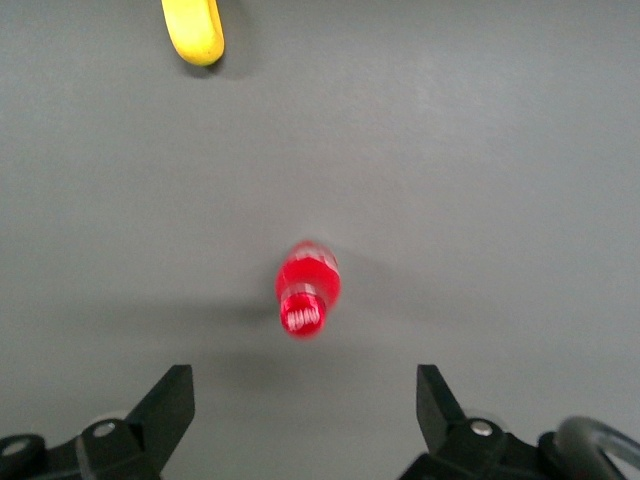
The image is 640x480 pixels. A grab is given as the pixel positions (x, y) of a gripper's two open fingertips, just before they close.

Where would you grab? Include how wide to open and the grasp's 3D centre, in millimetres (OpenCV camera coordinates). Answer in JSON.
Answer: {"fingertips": [[266, 290], [342, 304]], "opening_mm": 48, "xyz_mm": [-13, 36, 242]}

